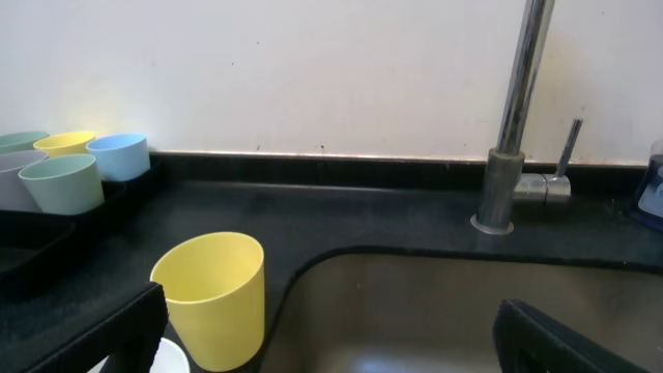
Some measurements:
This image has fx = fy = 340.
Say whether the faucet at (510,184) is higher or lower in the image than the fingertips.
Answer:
In the image, the faucet at (510,184) appears higher than the fingertips.
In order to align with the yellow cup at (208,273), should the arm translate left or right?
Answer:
Relative to my fingers, the yellow cup at (208,273) is on my left.
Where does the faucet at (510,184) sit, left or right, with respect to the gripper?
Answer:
To center on the faucet at (510,184), the arm must translate right.
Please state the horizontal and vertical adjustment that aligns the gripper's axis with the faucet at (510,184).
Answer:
The sideways and vertical offset from the gripper's axis to the faucet at (510,184) is 7.8 inches to the right and 4.0 inches down.
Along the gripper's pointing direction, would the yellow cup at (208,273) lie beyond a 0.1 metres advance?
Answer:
yes
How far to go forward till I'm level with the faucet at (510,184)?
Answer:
Along where the gripper points, the separation between its tips and the faucet at (510,184) is 10.6 inches.
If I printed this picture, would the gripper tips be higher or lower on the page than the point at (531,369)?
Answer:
In the picture, the gripper tips appear higher than the point at (531,369).
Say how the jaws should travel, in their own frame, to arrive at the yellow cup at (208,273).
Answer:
Measured from the fingertips in gripper coordinates, the yellow cup at (208,273) lies 4.0 inches to the left, 4.6 inches down and 5.4 inches forward.
